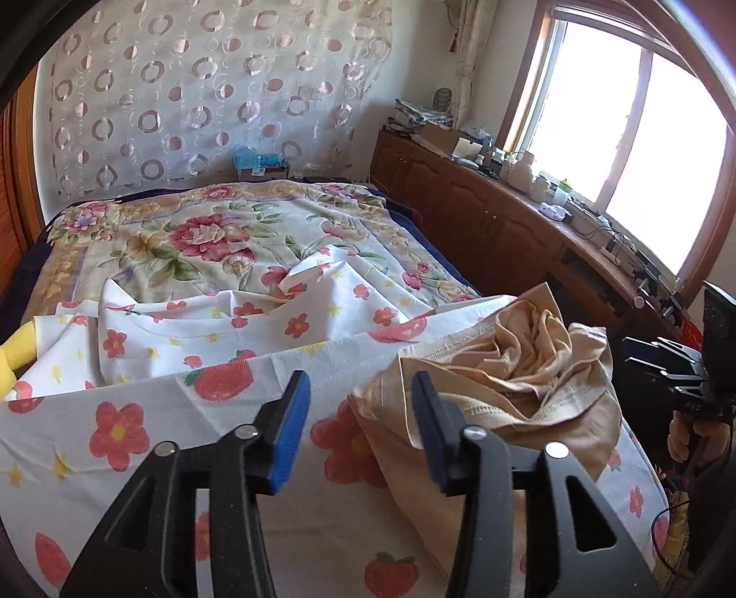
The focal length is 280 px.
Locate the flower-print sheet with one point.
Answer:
[115,428]

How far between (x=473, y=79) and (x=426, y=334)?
194.4 centimetres

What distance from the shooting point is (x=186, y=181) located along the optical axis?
4.353 feet

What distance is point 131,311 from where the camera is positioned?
382 millimetres

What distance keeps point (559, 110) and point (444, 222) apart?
1067 millimetres

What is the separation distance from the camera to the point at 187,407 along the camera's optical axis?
0.519 feet

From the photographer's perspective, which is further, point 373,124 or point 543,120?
point 373,124

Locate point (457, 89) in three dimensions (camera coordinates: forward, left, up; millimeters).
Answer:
(1370, -632, 1440)

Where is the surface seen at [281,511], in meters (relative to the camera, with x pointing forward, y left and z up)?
(0.127, 0.045, -0.114)

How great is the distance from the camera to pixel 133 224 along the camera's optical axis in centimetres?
67.4

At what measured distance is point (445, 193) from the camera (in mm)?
1401

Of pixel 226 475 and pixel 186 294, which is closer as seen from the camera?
pixel 226 475

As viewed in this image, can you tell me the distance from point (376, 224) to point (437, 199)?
2.153 ft

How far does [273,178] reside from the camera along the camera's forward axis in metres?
1.397

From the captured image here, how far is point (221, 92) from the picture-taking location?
108.0 centimetres

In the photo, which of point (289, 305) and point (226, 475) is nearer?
point (226, 475)

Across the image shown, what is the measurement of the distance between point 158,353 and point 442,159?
5.036 feet

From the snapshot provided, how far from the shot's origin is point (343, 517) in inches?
5.22
